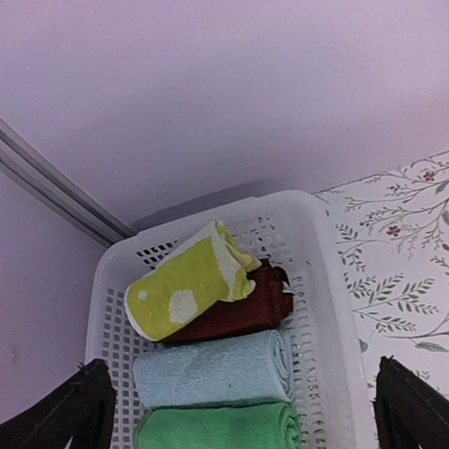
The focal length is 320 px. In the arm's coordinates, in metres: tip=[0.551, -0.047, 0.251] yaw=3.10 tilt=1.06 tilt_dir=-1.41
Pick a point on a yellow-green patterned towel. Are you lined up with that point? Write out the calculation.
Yellow-green patterned towel: pixel (203, 273)
Spot straight below the gripper: (325, 393)
Error right in the image ≈ -0.084 m
Error up in the image ≈ 0.103 m
Image right, in the arm's axes = (cos(yaw), sin(yaw)) = (cos(3.10), sin(3.10)) = (-0.999, 0.042)
Image up, in the arm's axes = (-sin(yaw), cos(yaw)) = (-0.042, -0.999)
Move = error right × image right + error up × image up = -0.084 × (-0.999, 0.042) + 0.103 × (-0.042, -0.999) = (0.080, -0.106) m
Goal = tip + move = (0.551, -0.047) + (0.080, -0.106) = (0.631, -0.153) m
Distance to move = √(0.080² + (-0.106)²) = 0.133 m
Lined up (within 0.02 m)? 0.133 ≥ 0.02, so no
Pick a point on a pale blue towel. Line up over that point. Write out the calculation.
Pale blue towel: pixel (247, 369)
Spot straight below the gripper: (325, 393)
Error right in the image ≈ -0.062 m
Error up in the image ≈ 0.025 m
Image right, in the arm's axes = (cos(yaw), sin(yaw)) = (cos(3.10), sin(3.10)) = (-0.999, 0.042)
Image up, in the arm's axes = (-sin(yaw), cos(yaw)) = (-0.042, -0.999)
Move = error right × image right + error up × image up = -0.062 × (-0.999, 0.042) + 0.025 × (-0.042, -0.999) = (0.061, -0.028) m
Goal = tip + move = (0.551, -0.047) + (0.061, -0.028) = (0.612, -0.075) m
Distance to move = √(0.061² + (-0.028)²) = 0.067 m
Lined up already (within 0.02 m)? 0.067 ≥ 0.02, so no
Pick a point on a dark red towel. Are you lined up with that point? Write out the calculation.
Dark red towel: pixel (266, 308)
Spot straight below the gripper: (325, 393)
Error right in the image ≈ -0.046 m
Error up in the image ≈ 0.084 m
Image right, in the arm's axes = (cos(yaw), sin(yaw)) = (cos(3.10), sin(3.10)) = (-0.999, 0.042)
Image up, in the arm's axes = (-sin(yaw), cos(yaw)) = (-0.042, -0.999)
Move = error right × image right + error up × image up = -0.046 × (-0.999, 0.042) + 0.084 × (-0.042, -0.999) = (0.042, -0.086) m
Goal = tip + move = (0.551, -0.047) + (0.042, -0.086) = (0.593, -0.133) m
Distance to move = √(0.042² + (-0.086)²) = 0.096 m
Lined up (within 0.02 m)? 0.096 ≥ 0.02, so no
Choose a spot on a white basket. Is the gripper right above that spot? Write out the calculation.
White basket: pixel (282, 226)
Spot straight below the gripper: (325, 393)
Error right in the image ≈ -0.021 m
Error up in the image ≈ 0.160 m
Image right, in the arm's axes = (cos(yaw), sin(yaw)) = (cos(3.10), sin(3.10)) = (-0.999, 0.042)
Image up, in the arm's axes = (-sin(yaw), cos(yaw)) = (-0.042, -0.999)
Move = error right × image right + error up × image up = -0.021 × (-0.999, 0.042) + 0.160 × (-0.042, -0.999) = (0.014, -0.161) m
Goal = tip + move = (0.551, -0.047) + (0.014, -0.161) = (0.565, -0.208) m
Distance to move = √(0.014² + (-0.161)²) = 0.162 m
Lined up (within 0.02 m)? 0.162 ≥ 0.02, so no
